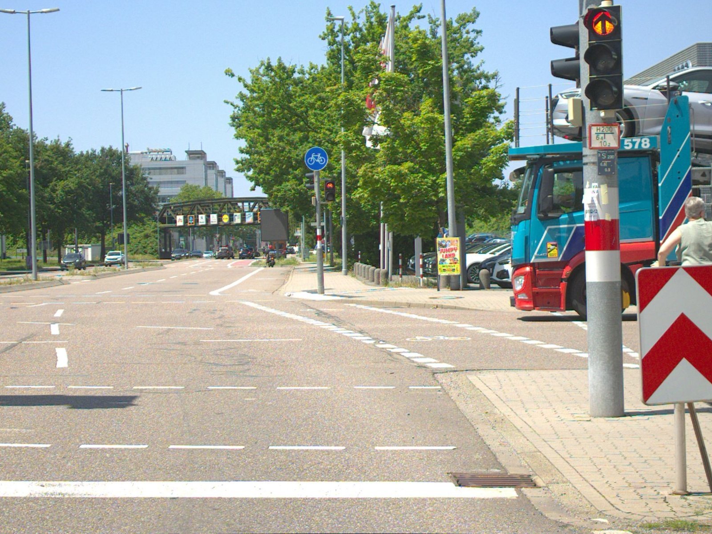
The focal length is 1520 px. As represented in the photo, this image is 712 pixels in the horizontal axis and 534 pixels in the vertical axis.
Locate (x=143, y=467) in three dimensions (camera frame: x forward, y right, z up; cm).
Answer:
(991, -138, -130)

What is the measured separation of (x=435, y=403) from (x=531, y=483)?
4.23 m

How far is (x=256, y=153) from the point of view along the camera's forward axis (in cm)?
7193

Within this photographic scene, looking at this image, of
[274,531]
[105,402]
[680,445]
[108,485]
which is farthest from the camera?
[105,402]

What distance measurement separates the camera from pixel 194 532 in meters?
7.82

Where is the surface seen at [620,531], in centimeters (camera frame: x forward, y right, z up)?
(784, 136, -135)

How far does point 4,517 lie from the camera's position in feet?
26.7

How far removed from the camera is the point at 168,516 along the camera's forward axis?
826cm

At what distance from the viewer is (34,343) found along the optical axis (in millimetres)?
21163

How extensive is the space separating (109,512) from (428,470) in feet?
7.87

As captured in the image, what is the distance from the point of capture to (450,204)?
40.7 m

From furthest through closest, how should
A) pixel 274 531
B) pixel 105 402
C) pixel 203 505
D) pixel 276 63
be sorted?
1. pixel 276 63
2. pixel 105 402
3. pixel 203 505
4. pixel 274 531

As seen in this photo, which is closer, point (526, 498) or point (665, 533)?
point (665, 533)

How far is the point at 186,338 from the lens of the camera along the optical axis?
72.1ft

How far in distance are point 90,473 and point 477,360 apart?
349 inches

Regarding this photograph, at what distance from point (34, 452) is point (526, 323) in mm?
15067

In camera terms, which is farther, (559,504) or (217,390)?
(217,390)

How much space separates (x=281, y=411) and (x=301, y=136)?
5673 centimetres

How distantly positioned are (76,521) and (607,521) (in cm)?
282

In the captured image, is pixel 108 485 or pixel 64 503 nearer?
pixel 64 503

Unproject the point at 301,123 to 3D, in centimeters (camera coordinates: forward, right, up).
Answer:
(7304, -262, 686)

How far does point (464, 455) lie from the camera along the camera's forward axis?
1050cm

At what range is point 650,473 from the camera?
30.9 feet
